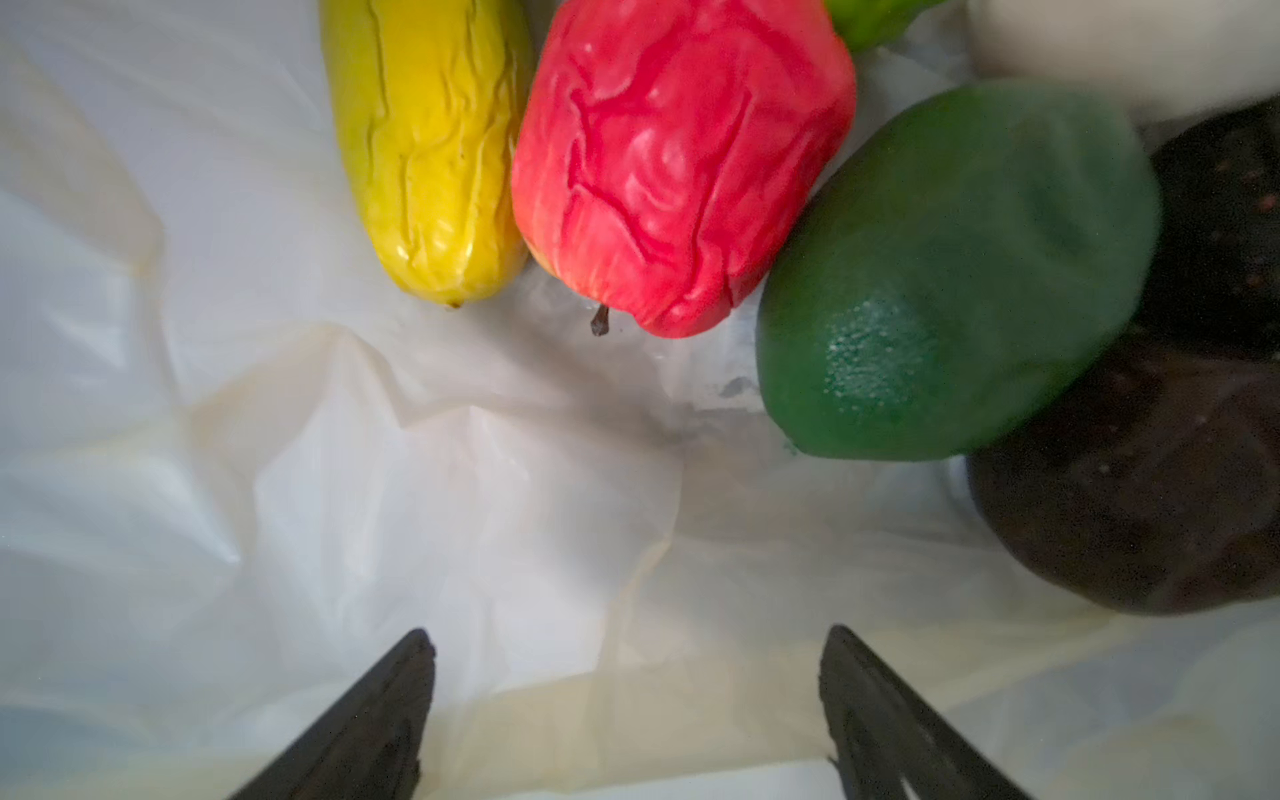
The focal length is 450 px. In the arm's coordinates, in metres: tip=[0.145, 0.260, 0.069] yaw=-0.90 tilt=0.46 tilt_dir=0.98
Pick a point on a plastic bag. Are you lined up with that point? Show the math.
Plastic bag: pixel (304, 462)
Going straight down, the gripper lands at: (652, 551)
Gap right in the image ≈ -0.128 m
Gap up in the image ≈ 0.026 m
Image right, in the arm's axes = (cos(yaw), sin(yaw)) = (cos(-0.90), sin(-0.90)) = (0.622, -0.783)
Image up, in the arm's axes = (-sin(yaw), cos(yaw)) = (0.783, 0.622)
Move = gap right · image right + gap up · image up = -0.128 · (0.622, -0.783) + 0.026 · (0.783, 0.622) = (-0.059, 0.116) m
Target = tip + move = (0.145, 0.260) + (-0.059, 0.116) = (0.086, 0.376) m
Distance to move = √((-0.059)² + 0.116²) = 0.130 m
Lined up (within 0.02 m)? 0.130 ≥ 0.02, so no
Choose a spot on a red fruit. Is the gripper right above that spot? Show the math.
Red fruit: pixel (691, 112)
Going straight down, the gripper lands at: (652, 551)
Gap right in the image ≈ 0.014 m
Gap up in the image ≈ 0.095 m
Image right, in the arm's axes = (cos(yaw), sin(yaw)) = (cos(-0.90), sin(-0.90)) = (0.622, -0.783)
Image up, in the arm's axes = (-sin(yaw), cos(yaw)) = (0.783, 0.622)
Move = gap right · image right + gap up · image up = 0.014 · (0.622, -0.783) + 0.095 · (0.783, 0.622) = (0.083, 0.048) m
Target = tip + move = (0.145, 0.260) + (0.083, 0.048) = (0.228, 0.308) m
Distance to move = √(0.083² + 0.048²) = 0.096 m
Lined up (within 0.02 m)? 0.096 ≥ 0.02, so no
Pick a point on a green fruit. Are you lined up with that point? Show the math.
Green fruit: pixel (953, 287)
Going straight down, the gripper lands at: (652, 551)
Gap right in the image ≈ 0.060 m
Gap up in the image ≈ 0.067 m
Image right, in the arm's axes = (cos(yaw), sin(yaw)) = (cos(-0.90), sin(-0.90)) = (0.622, -0.783)
Image up, in the arm's axes = (-sin(yaw), cos(yaw)) = (0.783, 0.622)
Move = gap right · image right + gap up · image up = 0.060 · (0.622, -0.783) + 0.067 · (0.783, 0.622) = (0.090, -0.005) m
Target = tip + move = (0.145, 0.260) + (0.090, -0.005) = (0.235, 0.255) m
Distance to move = √(0.090² + (-0.005)²) = 0.090 m
Lined up (within 0.02 m)? 0.090 ≥ 0.02, so no
